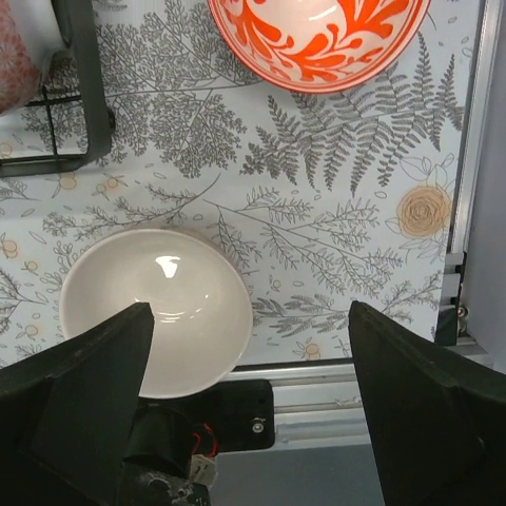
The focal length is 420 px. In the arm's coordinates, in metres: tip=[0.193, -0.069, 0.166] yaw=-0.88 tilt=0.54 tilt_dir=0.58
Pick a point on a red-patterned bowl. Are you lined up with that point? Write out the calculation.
Red-patterned bowl: at (310, 46)
Going straight down, the gripper lands at: (238, 211)
Gap right in the image ≈ 0.043 m
Gap up in the image ≈ 0.104 m
Image right, in the arm's axes = (cos(yaw), sin(yaw)) = (cos(-0.88), sin(-0.88)) = (0.637, -0.771)
Image up, in the arm's axes = (-sin(yaw), cos(yaw)) = (0.771, 0.637)
Move = gap right · image right + gap up · image up = 0.043 · (0.637, -0.771) + 0.104 · (0.771, 0.637) = (0.108, 0.033) m
Goal = tip + move = (0.193, -0.069) + (0.108, 0.033) = (0.301, -0.036) m
Distance to move = √(0.108² + 0.033²) = 0.113 m
Lined up (within 0.02 m)? 0.113 ≥ 0.02, so no
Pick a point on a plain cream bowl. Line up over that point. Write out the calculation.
Plain cream bowl: at (170, 269)
Going straight down, the gripper lands at: (238, 211)
Gap right in the image ≈ -0.051 m
Gap up in the image ≈ -0.043 m
Image right, in the arm's axes = (cos(yaw), sin(yaw)) = (cos(-0.88), sin(-0.88)) = (0.637, -0.771)
Image up, in the arm's axes = (-sin(yaw), cos(yaw)) = (0.771, 0.637)
Move = gap right · image right + gap up · image up = -0.051 · (0.637, -0.771) + (-0.043) · (0.771, 0.637) = (-0.066, 0.012) m
Goal = tip + move = (0.193, -0.069) + (-0.066, 0.012) = (0.127, -0.057) m
Distance to move = √((-0.066)² + 0.012²) = 0.067 m
Lined up to begin with (within 0.02 m)? 0.067 ≥ 0.02, so no
